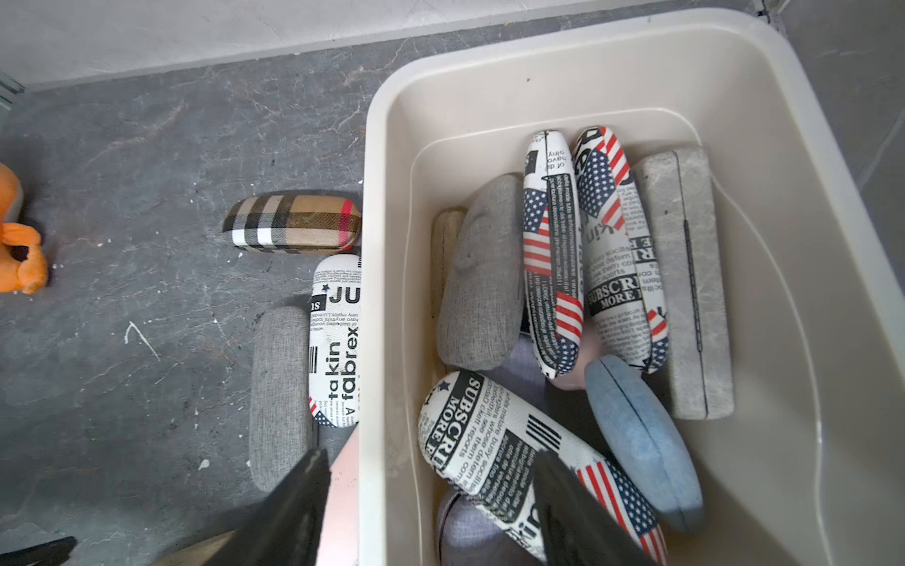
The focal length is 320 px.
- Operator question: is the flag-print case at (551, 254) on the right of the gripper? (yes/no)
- Yes.
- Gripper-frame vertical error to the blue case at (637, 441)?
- 48 mm down.
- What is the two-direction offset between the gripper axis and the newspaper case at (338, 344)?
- 95 mm left and 97 mm down.
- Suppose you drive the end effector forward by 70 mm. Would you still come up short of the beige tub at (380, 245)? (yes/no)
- Yes.
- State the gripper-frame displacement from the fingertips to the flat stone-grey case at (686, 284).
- 154 mm right, 0 mm up and 113 mm forward.
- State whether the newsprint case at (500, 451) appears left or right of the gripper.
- Right.
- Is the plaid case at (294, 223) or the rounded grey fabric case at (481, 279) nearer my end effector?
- The rounded grey fabric case.
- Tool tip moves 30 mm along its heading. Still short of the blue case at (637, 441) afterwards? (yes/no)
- Yes.
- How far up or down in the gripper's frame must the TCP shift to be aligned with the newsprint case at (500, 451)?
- 66 mm down.
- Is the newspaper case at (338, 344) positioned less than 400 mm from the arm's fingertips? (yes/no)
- Yes.
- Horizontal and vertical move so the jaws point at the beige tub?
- 31 mm left and 30 mm up.
